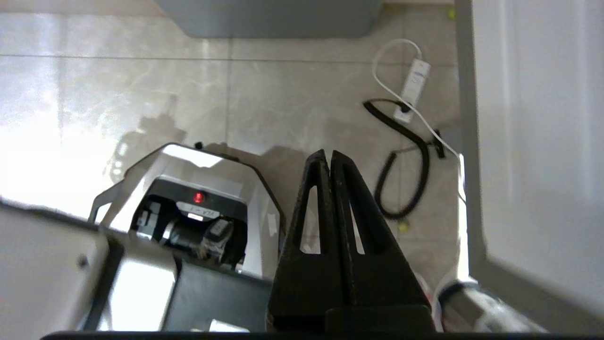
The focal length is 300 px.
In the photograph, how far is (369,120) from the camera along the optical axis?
1.028 m

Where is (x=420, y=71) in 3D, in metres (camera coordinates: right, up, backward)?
(0.379, 0.323, -0.993)

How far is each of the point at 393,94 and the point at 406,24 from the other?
0.247m

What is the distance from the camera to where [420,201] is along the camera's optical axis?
1.022 m

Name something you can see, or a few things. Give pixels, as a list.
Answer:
- open door (533, 142)

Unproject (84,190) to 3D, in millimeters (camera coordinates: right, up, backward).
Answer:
(-790, -70, -1083)

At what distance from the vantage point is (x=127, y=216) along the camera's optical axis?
81.4 centimetres

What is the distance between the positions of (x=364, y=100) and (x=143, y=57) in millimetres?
794

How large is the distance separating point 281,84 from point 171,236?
0.599 meters

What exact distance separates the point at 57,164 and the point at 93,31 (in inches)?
19.55

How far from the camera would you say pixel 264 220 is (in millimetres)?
808

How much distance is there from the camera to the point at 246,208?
81.4cm

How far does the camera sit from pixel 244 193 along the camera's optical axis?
818 millimetres

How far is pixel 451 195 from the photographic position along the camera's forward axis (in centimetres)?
101.8

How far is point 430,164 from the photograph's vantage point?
100.7 centimetres
